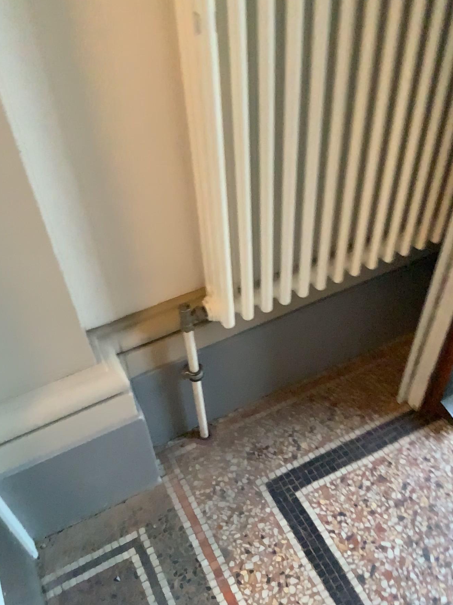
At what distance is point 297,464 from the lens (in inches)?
54.2

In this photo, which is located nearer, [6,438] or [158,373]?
[6,438]

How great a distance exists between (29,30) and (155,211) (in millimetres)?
382

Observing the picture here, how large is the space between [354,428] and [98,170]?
941mm

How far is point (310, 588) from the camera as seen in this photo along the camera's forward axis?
1.17m

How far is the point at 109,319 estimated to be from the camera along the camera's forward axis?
1.16 m

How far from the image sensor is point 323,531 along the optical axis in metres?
1.26

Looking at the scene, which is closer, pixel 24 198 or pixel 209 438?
pixel 24 198

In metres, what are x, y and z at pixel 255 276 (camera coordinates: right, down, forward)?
(0.06, -0.05, 1.11)

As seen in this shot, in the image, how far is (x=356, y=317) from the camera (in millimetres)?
1510

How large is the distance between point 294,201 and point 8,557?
840mm

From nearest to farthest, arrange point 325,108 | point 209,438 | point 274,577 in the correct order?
point 325,108, point 274,577, point 209,438

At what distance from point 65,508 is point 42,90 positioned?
91cm

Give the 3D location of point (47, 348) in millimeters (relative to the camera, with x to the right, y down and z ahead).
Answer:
(-327, 83, 999)

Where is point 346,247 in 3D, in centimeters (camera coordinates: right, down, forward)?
(26, -12, 118)

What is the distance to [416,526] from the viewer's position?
1258 millimetres

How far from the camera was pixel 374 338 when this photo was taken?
161cm

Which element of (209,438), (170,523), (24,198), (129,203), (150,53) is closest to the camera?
(24,198)

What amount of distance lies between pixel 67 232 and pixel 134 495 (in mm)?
688

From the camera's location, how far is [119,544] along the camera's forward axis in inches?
49.4

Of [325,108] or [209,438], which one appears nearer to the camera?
[325,108]

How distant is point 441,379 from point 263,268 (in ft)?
2.03

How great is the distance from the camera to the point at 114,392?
1.09 m
